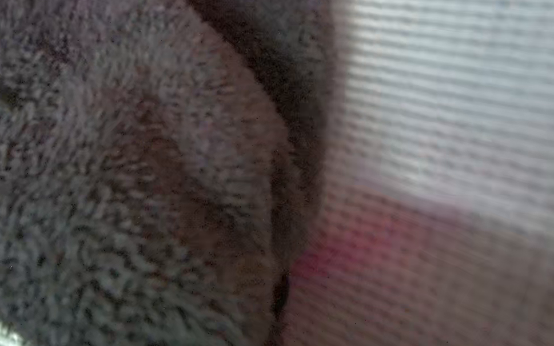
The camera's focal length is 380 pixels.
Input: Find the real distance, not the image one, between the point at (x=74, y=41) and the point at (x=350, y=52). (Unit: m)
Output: It comes to 0.060 m.
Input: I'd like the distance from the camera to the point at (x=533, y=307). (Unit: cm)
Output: 8.9 cm or so.
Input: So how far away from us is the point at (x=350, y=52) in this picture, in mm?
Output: 90 mm or so.
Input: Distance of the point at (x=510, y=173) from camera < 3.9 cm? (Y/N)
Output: N
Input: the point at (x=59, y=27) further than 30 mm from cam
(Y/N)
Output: Y
